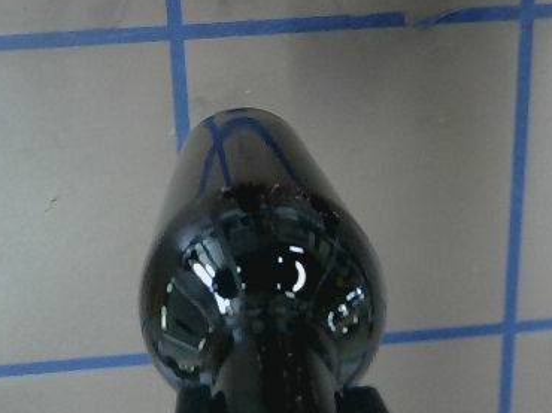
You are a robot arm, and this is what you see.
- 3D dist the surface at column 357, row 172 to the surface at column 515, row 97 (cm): 12.1
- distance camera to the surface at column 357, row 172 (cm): 49.0
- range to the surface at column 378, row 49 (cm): 46.4
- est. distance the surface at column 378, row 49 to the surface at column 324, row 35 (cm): 3.8
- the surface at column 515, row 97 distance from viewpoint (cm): 48.7
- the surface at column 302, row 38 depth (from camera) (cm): 45.5
